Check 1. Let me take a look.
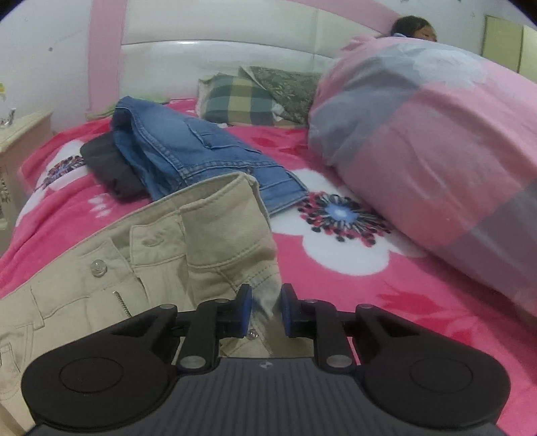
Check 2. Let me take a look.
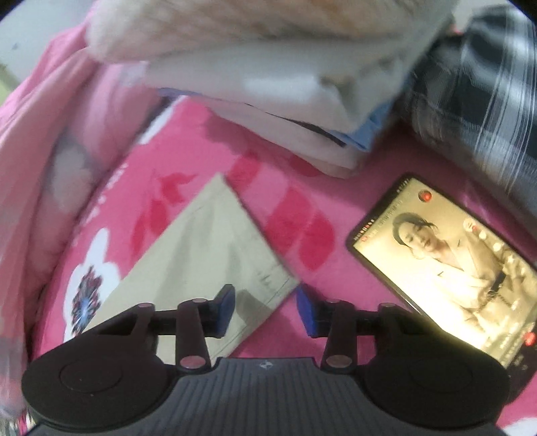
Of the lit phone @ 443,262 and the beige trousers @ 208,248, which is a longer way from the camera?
The beige trousers.
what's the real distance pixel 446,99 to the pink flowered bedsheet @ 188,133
34.2 cm.
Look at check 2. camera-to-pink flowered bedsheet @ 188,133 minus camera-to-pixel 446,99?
25.4 cm.
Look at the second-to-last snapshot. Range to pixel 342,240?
30.4 cm.
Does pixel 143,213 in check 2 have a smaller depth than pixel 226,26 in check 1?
Yes.
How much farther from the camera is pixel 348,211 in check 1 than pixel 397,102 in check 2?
23.6 cm.
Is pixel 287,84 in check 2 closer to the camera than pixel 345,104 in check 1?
Yes.
